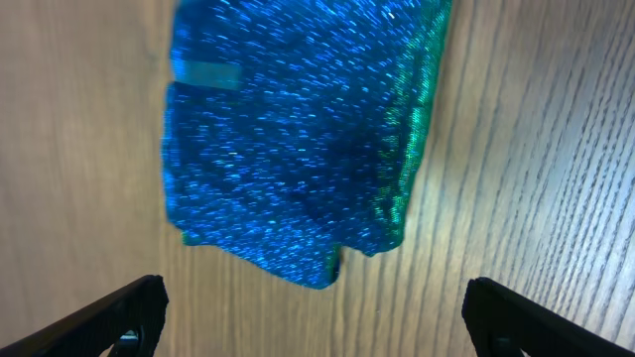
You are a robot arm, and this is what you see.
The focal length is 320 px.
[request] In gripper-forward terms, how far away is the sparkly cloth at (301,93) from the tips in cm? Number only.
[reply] 12.8
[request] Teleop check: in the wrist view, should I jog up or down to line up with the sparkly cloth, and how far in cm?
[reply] 3.6 up
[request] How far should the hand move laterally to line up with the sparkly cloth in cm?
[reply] 0.9 to the left
